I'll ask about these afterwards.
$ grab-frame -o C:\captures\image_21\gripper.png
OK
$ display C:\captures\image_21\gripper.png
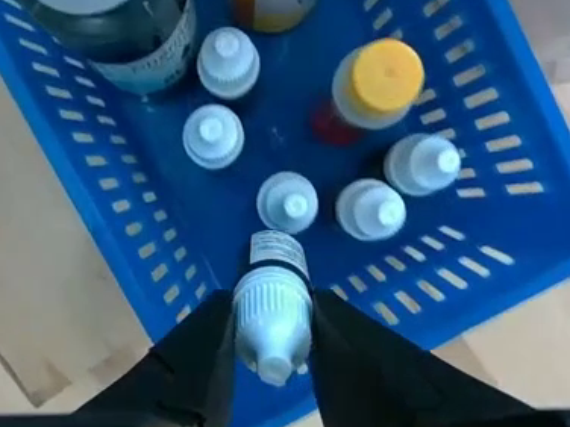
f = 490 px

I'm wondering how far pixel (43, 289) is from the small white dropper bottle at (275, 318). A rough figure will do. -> 12 cm
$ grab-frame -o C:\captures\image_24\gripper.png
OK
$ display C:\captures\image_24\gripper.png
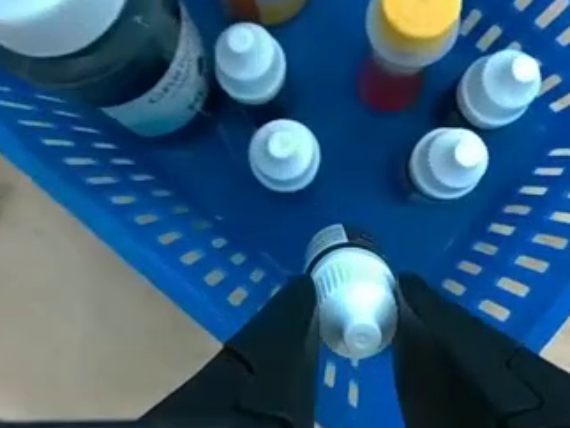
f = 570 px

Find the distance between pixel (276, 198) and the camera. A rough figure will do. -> 17 cm
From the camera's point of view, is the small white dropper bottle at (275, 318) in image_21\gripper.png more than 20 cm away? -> no
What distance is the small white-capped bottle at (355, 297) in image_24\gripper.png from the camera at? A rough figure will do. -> 9 cm
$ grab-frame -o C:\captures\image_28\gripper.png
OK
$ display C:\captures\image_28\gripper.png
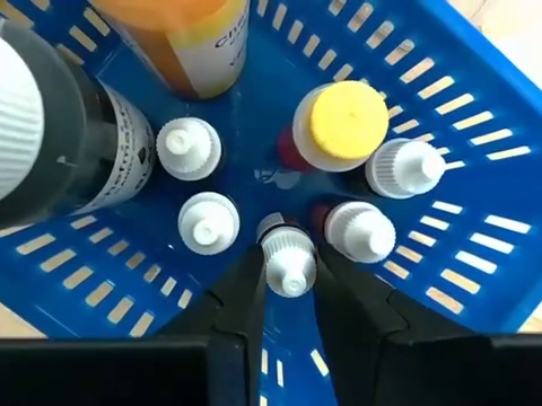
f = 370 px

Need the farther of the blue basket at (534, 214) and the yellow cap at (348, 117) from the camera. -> the blue basket
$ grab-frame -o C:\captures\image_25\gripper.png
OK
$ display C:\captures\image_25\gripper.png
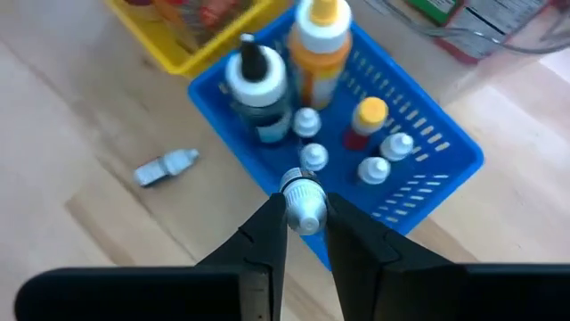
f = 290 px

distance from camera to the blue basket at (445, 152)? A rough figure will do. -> 19 cm
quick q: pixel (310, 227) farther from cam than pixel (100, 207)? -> no
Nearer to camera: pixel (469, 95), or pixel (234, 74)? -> pixel (234, 74)
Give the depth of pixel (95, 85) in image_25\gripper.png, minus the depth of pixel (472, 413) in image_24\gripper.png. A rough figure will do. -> 18 cm
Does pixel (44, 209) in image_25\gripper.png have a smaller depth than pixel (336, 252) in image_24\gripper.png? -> no
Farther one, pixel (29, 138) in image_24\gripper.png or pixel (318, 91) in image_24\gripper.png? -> pixel (318, 91) in image_24\gripper.png
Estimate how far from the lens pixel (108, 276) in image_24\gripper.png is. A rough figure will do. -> 18 cm
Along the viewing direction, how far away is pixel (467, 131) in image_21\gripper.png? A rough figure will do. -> 15 cm
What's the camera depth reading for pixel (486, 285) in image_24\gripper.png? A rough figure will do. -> 14 cm
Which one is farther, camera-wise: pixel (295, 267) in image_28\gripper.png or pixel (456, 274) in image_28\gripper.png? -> pixel (456, 274) in image_28\gripper.png
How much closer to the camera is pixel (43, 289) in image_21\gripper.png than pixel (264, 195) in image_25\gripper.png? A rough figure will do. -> 5 cm
